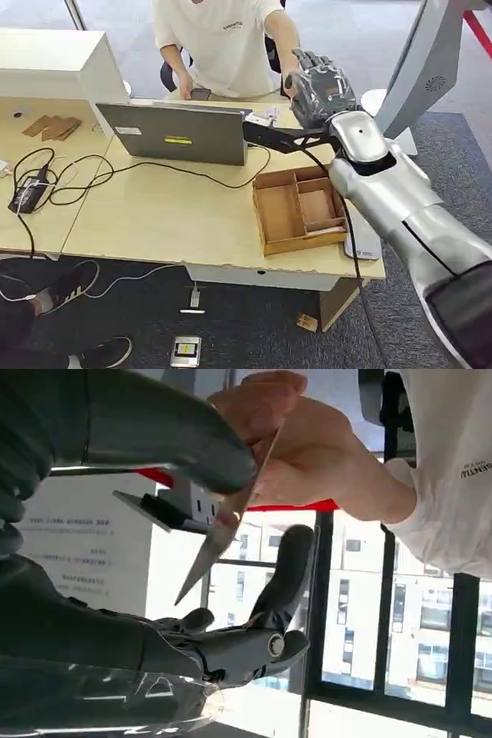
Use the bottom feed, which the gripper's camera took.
So which is further, point (236,617) or point (313,631)?
Point (236,617)
Looking at this photo, what's the depth of point (464,690)? (Unit: m)
2.7 m
Is point (408,606) less than 2 m from the camera?
No
Calculate the distance from point (313,631) to point (432,666). (Unit: m)
1.1 m
